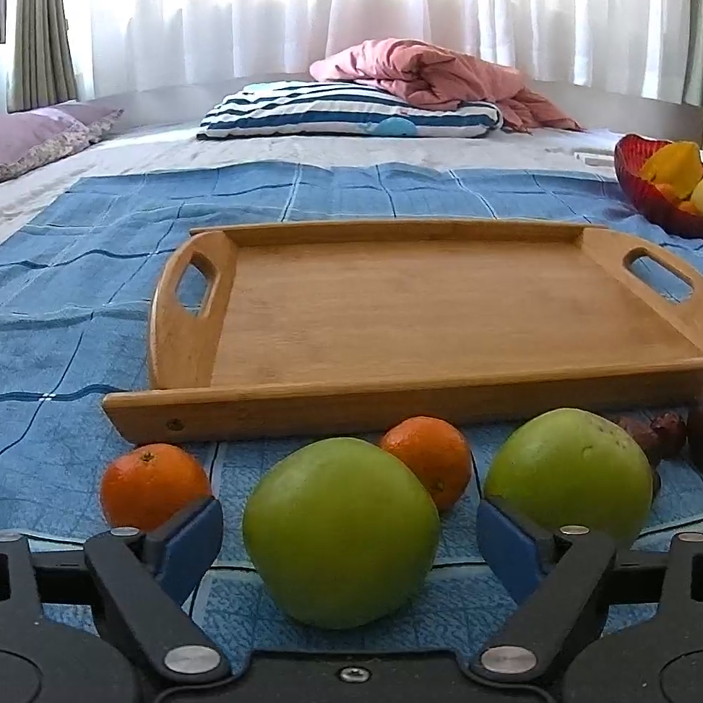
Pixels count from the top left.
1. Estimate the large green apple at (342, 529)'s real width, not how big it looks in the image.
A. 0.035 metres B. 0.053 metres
B
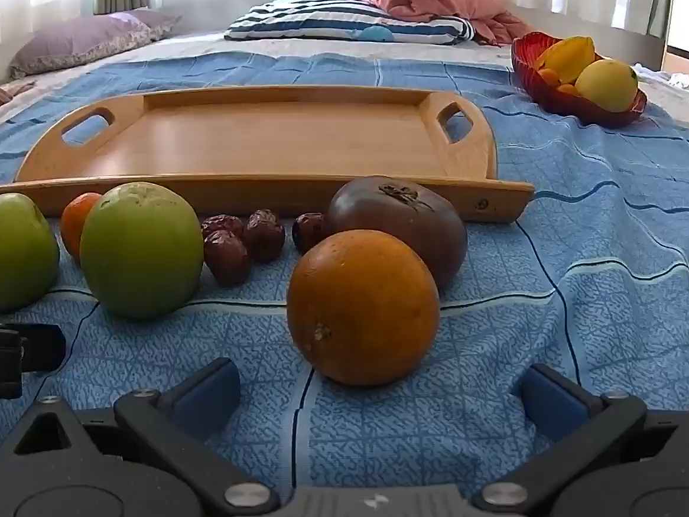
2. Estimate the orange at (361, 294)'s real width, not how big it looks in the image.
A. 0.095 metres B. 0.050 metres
B
